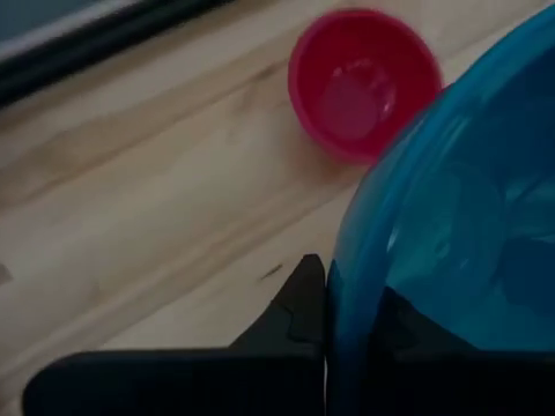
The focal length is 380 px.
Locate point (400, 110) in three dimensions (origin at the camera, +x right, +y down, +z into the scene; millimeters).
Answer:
(97, -77, 289)

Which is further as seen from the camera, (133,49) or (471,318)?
(133,49)

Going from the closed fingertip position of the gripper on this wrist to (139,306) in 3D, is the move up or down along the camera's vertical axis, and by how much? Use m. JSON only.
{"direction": "down", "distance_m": 0.050}

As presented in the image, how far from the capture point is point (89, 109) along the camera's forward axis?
0.29m

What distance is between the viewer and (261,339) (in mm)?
61

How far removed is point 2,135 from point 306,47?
222 mm

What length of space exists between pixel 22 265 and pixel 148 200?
9.3 cm

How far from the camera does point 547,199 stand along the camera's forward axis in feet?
0.41

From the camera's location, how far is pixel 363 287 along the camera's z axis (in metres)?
0.07

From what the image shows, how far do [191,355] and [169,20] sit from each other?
1.017 feet

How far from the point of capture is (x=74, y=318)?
267 mm

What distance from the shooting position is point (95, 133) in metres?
0.28

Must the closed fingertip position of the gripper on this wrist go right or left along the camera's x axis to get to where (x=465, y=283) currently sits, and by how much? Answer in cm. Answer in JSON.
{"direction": "right", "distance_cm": 4.8}

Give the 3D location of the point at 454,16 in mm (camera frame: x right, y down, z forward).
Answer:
(166, -179, 337)

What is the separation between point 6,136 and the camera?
27.7 cm

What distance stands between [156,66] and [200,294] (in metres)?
0.18

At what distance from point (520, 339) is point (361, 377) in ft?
0.32

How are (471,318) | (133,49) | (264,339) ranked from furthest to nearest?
(133,49)
(471,318)
(264,339)

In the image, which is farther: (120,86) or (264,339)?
(120,86)

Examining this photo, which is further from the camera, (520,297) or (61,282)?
(61,282)

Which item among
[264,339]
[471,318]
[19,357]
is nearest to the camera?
[264,339]

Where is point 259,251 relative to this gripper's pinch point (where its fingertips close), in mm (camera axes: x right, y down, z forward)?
(-32, 13, 180)

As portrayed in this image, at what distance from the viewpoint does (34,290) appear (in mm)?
267

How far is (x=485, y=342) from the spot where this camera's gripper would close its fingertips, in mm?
66

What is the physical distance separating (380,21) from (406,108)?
66 millimetres

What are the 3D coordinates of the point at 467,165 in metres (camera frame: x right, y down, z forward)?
(0.061, -0.013, 0.115)

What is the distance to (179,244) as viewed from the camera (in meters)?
0.28
